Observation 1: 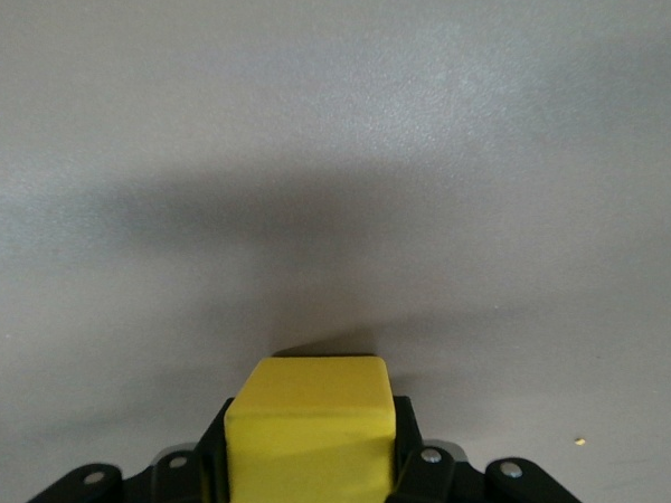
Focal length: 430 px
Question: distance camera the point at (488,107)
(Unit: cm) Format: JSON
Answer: {"value_cm": 14.7}

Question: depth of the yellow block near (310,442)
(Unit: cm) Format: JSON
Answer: {"value_cm": 12.0}

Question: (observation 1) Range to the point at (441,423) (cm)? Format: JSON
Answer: {"value_cm": 17.2}

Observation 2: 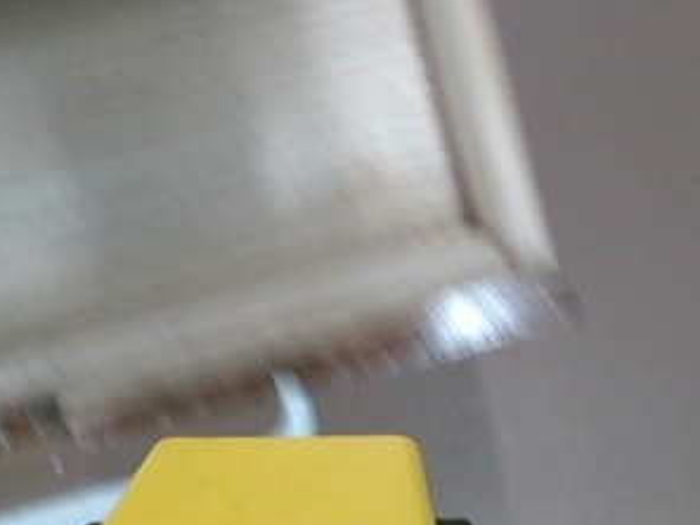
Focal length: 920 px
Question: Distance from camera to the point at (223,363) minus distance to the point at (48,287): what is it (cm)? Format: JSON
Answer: {"value_cm": -5.9}

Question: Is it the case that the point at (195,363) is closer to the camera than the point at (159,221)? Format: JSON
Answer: {"value": true}

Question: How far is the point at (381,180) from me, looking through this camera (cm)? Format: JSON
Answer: {"value_cm": 30.5}

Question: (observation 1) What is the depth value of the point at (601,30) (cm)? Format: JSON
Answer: {"value_cm": 14.2}

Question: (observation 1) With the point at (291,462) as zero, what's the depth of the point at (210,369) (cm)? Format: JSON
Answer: {"value_cm": 4.9}

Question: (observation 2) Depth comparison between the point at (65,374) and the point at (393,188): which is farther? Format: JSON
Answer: {"value": "point at (393,188)"}

